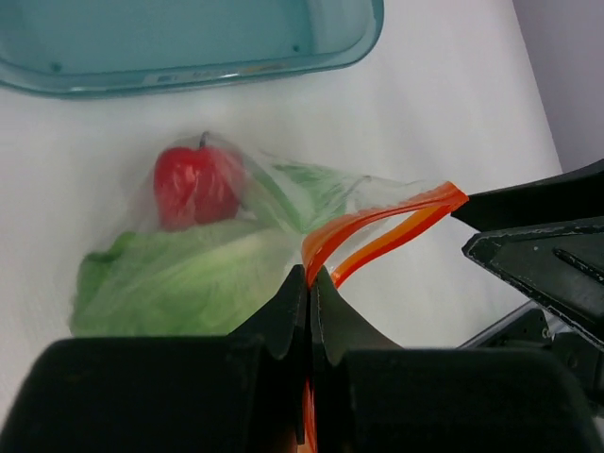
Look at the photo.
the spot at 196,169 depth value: 31 centimetres
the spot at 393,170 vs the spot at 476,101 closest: The spot at 393,170
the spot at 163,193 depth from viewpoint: 31 centimetres
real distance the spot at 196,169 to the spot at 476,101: 42 centimetres
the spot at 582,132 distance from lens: 59 centimetres
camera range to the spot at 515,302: 52 centimetres
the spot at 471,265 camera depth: 49 centimetres
